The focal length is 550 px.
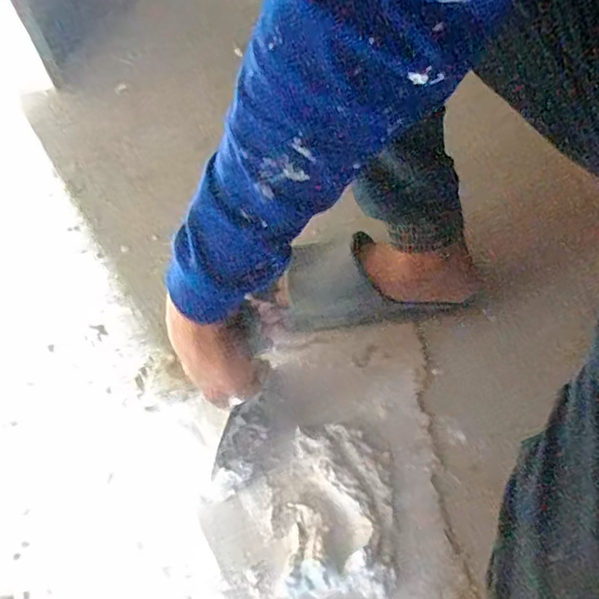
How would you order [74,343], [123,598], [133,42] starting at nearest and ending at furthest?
[123,598], [74,343], [133,42]

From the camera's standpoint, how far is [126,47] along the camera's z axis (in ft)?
3.424

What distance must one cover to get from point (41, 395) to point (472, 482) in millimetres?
483

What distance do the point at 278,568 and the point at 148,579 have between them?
4.72 inches

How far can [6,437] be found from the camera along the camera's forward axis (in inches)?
24.35

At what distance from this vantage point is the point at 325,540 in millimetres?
512

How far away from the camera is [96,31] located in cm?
104.2

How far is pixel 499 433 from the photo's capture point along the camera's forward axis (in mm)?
572

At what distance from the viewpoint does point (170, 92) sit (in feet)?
3.168

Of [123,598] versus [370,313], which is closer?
[123,598]

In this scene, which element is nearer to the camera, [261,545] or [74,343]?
[261,545]

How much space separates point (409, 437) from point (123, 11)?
0.950 m

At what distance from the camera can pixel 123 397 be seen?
635 mm

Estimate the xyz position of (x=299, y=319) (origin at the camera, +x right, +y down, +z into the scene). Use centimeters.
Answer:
(0.4, 2.4, 63.6)

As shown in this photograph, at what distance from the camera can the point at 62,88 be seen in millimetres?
942

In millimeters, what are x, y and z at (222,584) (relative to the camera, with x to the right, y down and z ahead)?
(-68, 263, 509)

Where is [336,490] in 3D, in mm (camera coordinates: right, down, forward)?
(39, 188, 532)

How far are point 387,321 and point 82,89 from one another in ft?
2.177

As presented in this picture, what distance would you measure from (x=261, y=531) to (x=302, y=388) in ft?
0.515

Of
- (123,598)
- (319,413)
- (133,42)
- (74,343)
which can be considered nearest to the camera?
(123,598)

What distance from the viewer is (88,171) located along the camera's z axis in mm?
837

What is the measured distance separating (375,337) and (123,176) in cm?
45.9

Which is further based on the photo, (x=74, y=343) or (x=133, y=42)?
(x=133, y=42)
